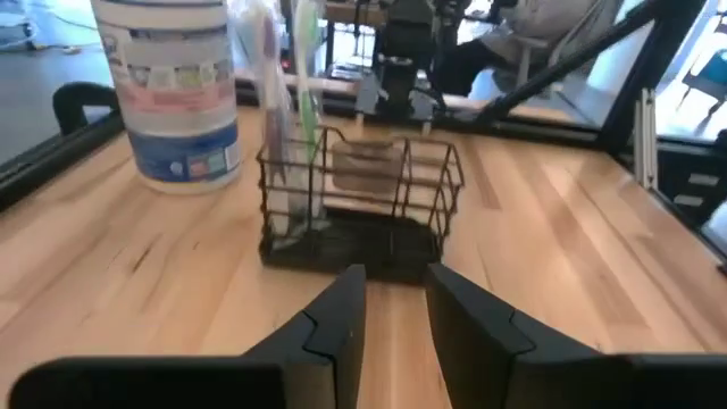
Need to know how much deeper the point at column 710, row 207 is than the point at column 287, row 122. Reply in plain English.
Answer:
The camera's distance to the point at column 710, row 207 is greater than its distance to the point at column 287, row 122 by 0.340 metres.
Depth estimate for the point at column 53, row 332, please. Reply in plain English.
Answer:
The distance from the camera to the point at column 53, row 332 comes out to 0.243 metres.
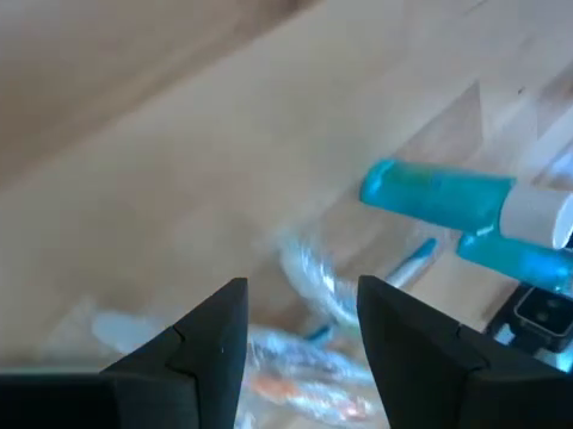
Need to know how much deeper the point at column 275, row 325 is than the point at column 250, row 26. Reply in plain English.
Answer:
The camera's distance to the point at column 275, row 325 is greater than its distance to the point at column 250, row 26 by 0.051 metres.
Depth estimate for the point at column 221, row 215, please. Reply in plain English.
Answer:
The distance from the camera to the point at column 221, row 215 comes out to 0.159 metres.
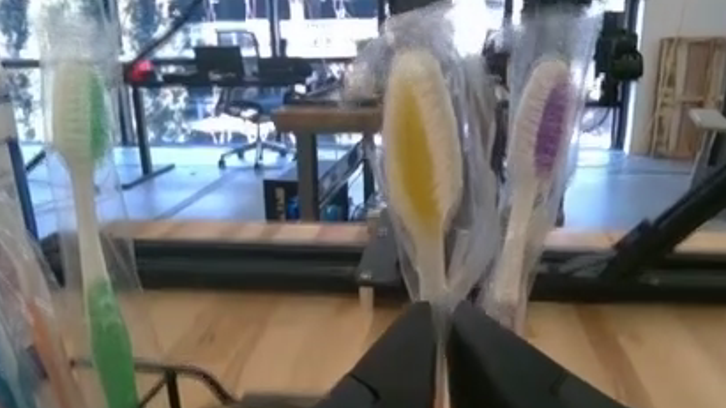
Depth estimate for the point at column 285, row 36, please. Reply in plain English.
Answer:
The distance from the camera to the point at column 285, row 36 comes out to 4.220 metres.
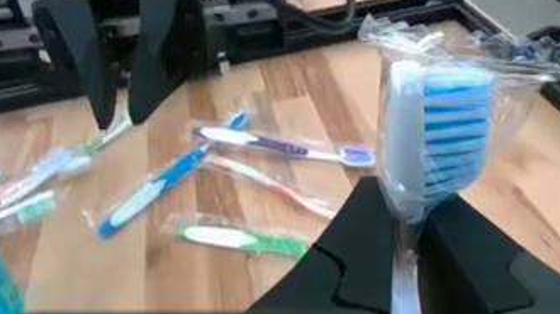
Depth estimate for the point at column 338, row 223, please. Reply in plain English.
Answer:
The distance from the camera to the point at column 338, row 223 comes out to 0.084 metres.
